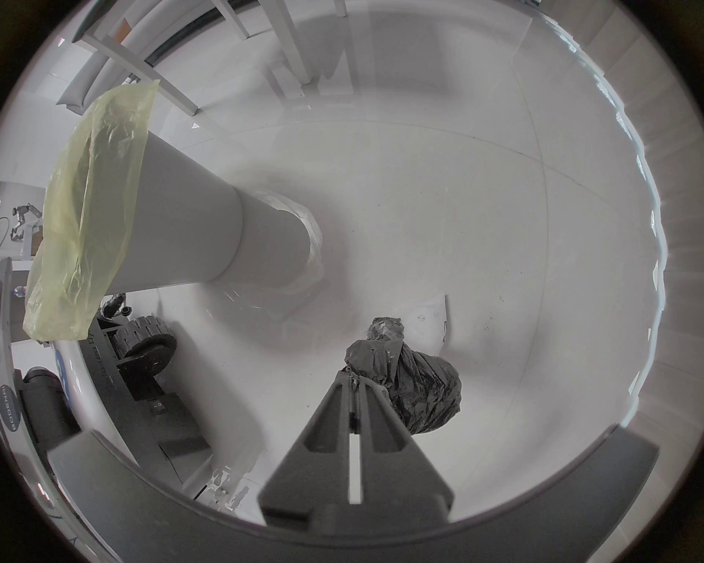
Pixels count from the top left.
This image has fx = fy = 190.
### what is distance of pixel (462, 345) to the camera
9.4 inches

### What's the z-distance of pixel (471, 185) from the camera?
9.0 inches

### How far does pixel (307, 357) lie from the point of view of this shot?
10.6 inches

### Let me check the distance from pixel (331, 320) to pixel (462, 345).
7.6 inches

### Pixel (499, 271) is how far from the camera?
9.0 inches

